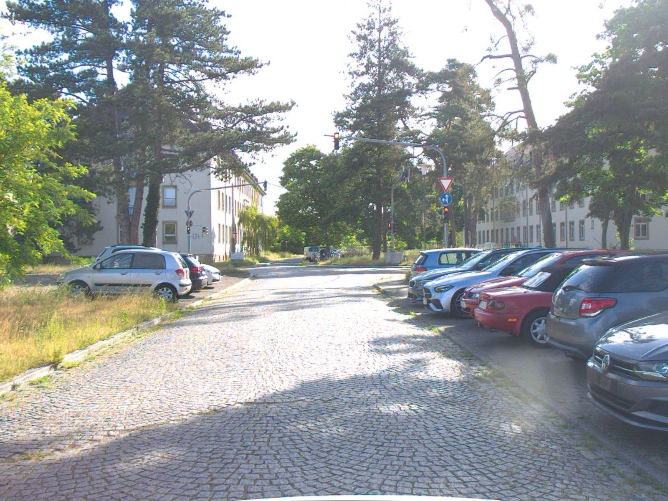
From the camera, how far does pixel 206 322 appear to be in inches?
569

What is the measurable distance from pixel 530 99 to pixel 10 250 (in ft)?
98.5

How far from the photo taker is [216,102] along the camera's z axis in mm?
43995

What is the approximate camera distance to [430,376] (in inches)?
324

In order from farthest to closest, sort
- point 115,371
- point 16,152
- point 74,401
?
point 16,152, point 115,371, point 74,401

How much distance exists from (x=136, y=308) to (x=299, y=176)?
63393mm

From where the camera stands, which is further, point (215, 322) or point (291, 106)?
point (291, 106)

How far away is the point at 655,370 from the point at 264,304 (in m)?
14.0

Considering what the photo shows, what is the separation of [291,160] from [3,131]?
61433 mm

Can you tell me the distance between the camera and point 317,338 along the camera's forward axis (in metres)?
11.4

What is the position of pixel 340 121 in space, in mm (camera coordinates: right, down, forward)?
(547, -11330, 61916)

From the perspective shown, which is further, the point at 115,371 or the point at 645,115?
the point at 645,115

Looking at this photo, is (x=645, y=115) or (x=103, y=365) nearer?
(x=103, y=365)

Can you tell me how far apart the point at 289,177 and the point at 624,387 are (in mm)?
71334

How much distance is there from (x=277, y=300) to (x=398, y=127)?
1775 inches

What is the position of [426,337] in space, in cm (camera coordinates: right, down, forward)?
(165, 148, 1205)

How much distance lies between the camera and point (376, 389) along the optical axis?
7440mm

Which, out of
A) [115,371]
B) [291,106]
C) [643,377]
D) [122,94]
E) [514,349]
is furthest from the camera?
[291,106]

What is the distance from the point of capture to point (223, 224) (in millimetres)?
75835

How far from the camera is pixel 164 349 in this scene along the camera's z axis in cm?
1062

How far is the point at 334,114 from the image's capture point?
2579 inches

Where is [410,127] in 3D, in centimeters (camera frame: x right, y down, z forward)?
(738, -1126, 6481)

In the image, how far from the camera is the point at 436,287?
15458 mm
